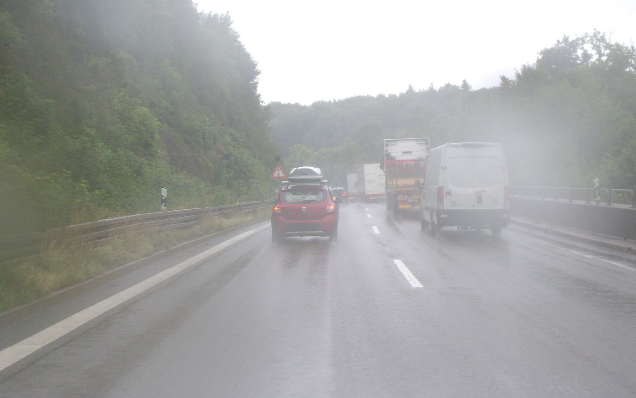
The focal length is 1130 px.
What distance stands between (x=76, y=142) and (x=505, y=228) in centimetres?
1283

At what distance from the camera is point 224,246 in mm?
28010

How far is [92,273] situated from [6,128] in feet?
32.3

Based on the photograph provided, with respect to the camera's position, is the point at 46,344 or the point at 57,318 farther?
the point at 57,318

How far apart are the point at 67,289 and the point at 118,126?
31.5 metres

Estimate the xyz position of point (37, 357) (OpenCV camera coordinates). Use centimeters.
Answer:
(-242, 140, 987)

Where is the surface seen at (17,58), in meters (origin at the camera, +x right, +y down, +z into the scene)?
(-8.77, -3.97, 33.30)

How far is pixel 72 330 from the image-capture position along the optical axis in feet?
39.0

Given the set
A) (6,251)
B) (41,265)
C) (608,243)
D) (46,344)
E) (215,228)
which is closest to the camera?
(46,344)

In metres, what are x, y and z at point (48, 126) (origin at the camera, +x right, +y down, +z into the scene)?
(-7.28, -1.84, 30.92)

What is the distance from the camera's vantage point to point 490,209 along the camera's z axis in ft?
97.3

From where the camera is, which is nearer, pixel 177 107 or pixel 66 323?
pixel 66 323

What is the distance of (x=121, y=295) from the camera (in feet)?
50.8

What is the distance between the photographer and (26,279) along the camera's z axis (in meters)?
14.1

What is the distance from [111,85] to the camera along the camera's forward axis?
1723 inches

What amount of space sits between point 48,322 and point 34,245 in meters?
3.18

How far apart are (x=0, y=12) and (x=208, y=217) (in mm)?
8566

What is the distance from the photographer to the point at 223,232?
1305 inches

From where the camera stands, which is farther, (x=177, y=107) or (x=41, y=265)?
(x=177, y=107)

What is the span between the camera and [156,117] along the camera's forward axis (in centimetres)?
5846

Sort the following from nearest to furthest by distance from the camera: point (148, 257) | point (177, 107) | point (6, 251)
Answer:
point (6, 251) → point (148, 257) → point (177, 107)

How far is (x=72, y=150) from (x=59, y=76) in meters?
8.98

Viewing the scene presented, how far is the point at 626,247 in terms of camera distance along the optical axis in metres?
24.5
